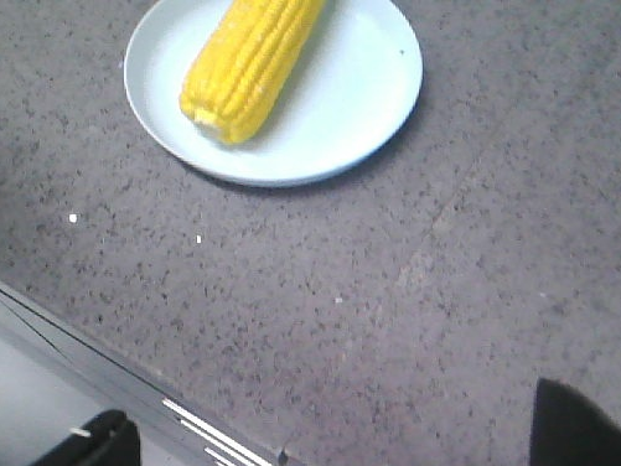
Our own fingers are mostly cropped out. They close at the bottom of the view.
> left/right distance from the fingertips to the corn
A: left by 58 millimeters B: right by 58 millimeters
A: left by 58 millimeters
> From the wrist camera view, how far is the plate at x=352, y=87 from the fingertips?
A: 1492 millimeters B: 324 millimeters C: 540 millimeters D: 897 millimeters
B: 324 millimeters
> Where is the corn vertically relative to where my hand is pointing, in the wrist camera image?
A: up by 56 millimeters B: down by 56 millimeters
A: up by 56 millimeters
> 130 millimeters forward along the gripper axis — would that still leave it short of the corn?
A: No B: Yes
B: Yes
